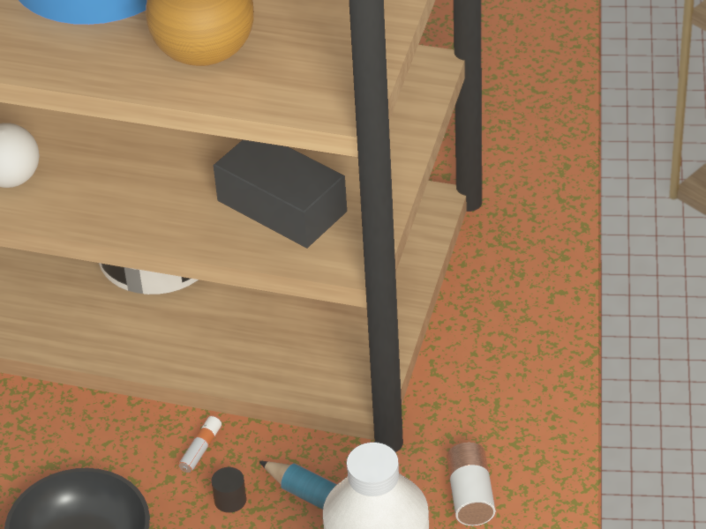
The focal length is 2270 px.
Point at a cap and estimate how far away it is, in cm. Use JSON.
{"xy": [229, 489], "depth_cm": 148.6}
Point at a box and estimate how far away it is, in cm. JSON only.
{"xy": [281, 189], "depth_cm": 145.0}
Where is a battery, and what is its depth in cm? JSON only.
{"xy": [199, 444], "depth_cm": 152.9}
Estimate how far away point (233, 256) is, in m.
1.459
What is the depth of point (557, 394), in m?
1.559
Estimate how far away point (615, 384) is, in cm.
274.2
